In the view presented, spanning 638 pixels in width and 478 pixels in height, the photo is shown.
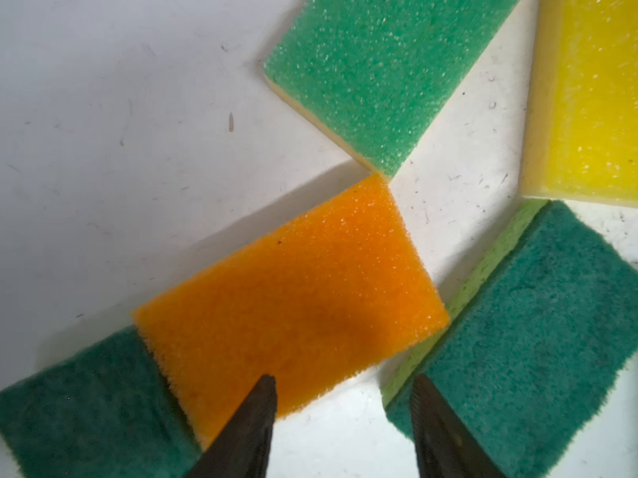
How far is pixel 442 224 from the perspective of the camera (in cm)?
12.7

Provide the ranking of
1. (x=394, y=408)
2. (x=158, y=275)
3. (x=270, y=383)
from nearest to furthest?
(x=270, y=383) → (x=394, y=408) → (x=158, y=275)

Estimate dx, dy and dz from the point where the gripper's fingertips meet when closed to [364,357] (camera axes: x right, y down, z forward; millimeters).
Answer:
(12, -2, 18)

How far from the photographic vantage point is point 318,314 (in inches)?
4.47

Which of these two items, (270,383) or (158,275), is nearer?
(270,383)

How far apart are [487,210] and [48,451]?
0.702 ft

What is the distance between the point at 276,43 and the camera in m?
0.127

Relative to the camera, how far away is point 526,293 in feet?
0.350

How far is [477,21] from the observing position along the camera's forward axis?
102 mm

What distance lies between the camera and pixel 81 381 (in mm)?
120

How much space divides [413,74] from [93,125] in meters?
0.147

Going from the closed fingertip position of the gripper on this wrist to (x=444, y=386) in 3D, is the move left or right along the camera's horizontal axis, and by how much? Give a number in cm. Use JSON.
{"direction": "right", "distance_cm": 4.6}

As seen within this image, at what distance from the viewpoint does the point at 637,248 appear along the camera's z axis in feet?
0.401

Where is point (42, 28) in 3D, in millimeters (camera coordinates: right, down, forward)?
(-126, -91, 133)

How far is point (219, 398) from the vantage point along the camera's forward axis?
118 millimetres

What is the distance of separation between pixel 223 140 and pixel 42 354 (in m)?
0.130

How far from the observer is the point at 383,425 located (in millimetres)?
135

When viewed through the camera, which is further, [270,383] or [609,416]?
[609,416]

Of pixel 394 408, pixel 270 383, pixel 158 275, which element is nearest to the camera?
pixel 270 383

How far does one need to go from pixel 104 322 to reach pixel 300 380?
0.327 ft

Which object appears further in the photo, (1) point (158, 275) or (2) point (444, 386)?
(1) point (158, 275)

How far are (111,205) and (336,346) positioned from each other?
0.122 meters

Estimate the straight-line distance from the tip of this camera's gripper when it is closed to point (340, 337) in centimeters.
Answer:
2.1

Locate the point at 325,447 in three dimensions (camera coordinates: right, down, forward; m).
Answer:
(0.004, 0.098, 0.138)

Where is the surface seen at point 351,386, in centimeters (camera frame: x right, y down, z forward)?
(1.7, 6.9, 13.5)

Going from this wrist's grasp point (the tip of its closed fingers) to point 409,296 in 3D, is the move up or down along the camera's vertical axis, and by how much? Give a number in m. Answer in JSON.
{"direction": "up", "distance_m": 0.026}

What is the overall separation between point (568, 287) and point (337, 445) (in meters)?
0.127
